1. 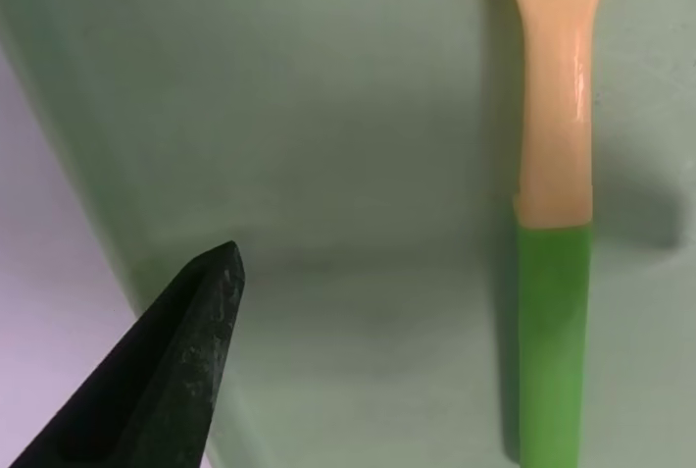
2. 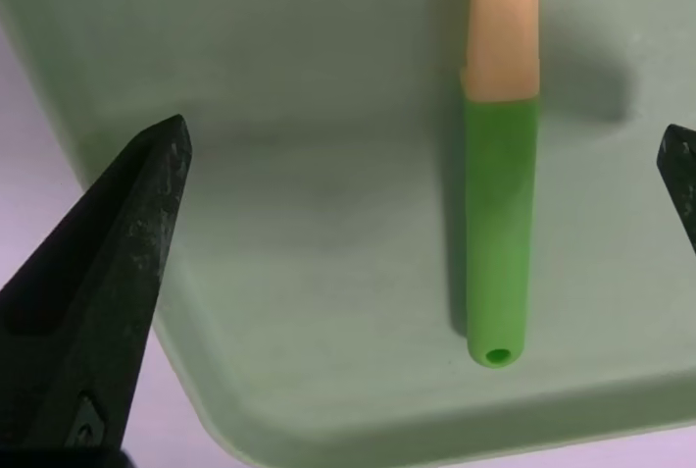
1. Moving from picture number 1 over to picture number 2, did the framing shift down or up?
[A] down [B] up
A
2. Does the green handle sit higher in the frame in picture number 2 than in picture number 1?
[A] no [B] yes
B
